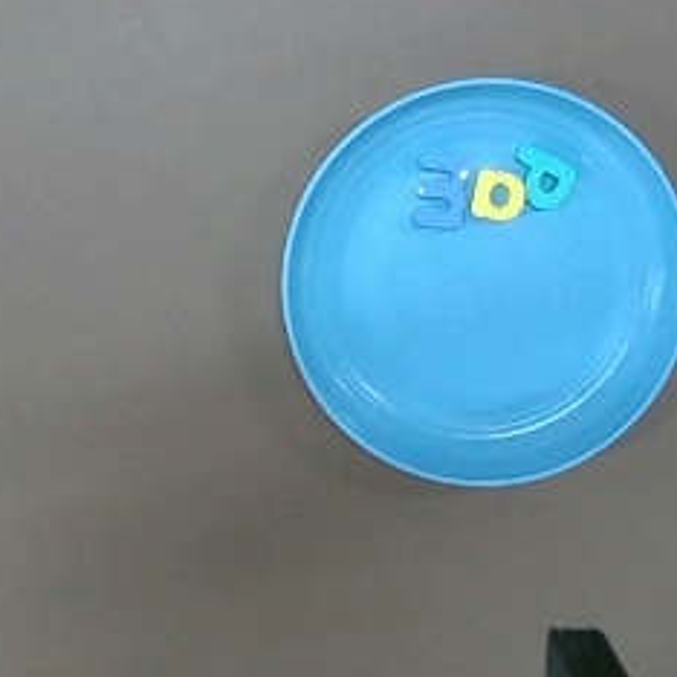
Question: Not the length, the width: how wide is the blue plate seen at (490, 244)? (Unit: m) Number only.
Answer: 0.20

